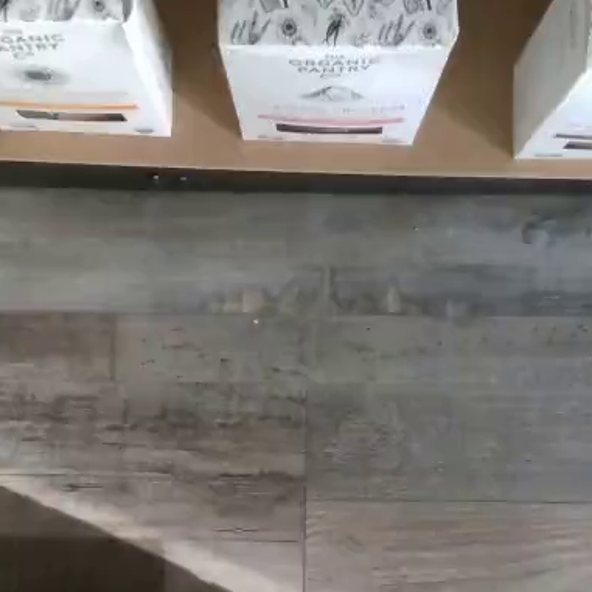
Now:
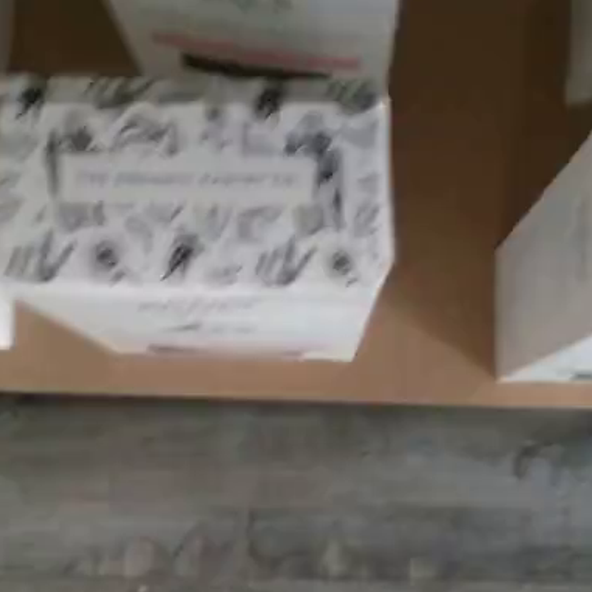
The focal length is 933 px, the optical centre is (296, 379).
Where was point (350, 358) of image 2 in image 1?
[411, 144]
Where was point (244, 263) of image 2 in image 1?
[372, 31]
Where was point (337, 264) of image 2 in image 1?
[428, 32]
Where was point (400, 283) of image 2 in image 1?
[447, 92]
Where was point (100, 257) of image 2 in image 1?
[285, 28]
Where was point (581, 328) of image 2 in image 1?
[571, 80]
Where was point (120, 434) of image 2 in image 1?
[237, 212]
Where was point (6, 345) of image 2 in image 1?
[169, 132]
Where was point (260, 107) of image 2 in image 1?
out of view
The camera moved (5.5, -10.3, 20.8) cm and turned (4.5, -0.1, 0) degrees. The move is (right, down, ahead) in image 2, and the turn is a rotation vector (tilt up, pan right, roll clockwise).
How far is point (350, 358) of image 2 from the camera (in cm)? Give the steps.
Same point in image 1: (411, 144)
Lens distortion: small
Without the rotation = (411, 144) rotated by (-4.5, 0.1, 0) degrees = (411, 221)
Parallax in y = 221 - 358 = -137 px
Pixels from centre = 221 - 379 = -158 px
Depth = (focal length * move down - pixels from centre * move ahead) / parallax = (933 * (-10.3) - (-158) * 20.8) / (-137) = (-9609.9 - (-3286.4)) / (-137) = -6323.5 / (-137) = 46.2 cm
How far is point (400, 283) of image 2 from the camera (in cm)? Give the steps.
Same point in image 1: (447, 92)
Lens distortion: small
Without the rotation = (447, 92) rotated by (-4.5, 0.1, 0) degrees = (446, 170)
Parallax in y = 170 - 283 = -113 px
Pixels from centre = 170 - 379 = -209 px
Depth = (focal length * move down - pixels from centre * move ahead) / parallax = (933 * (-10.3) - (-209) * 20.8) / (-113) = (-9609.9 - (-4347.2)) / (-113) = -5262.7 / (-113) = 46.6 cm
